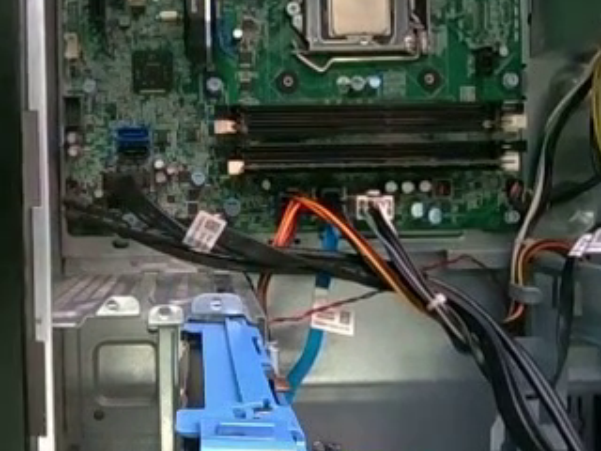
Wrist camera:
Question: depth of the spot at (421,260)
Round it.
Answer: About 17 inches from the camera.

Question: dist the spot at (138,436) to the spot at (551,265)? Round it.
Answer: roughly 9 inches

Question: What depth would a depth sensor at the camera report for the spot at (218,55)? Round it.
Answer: About 15 inches.

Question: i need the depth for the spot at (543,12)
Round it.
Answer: It's 16 inches away.

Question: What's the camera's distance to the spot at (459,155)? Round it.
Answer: It's about 16 inches away.

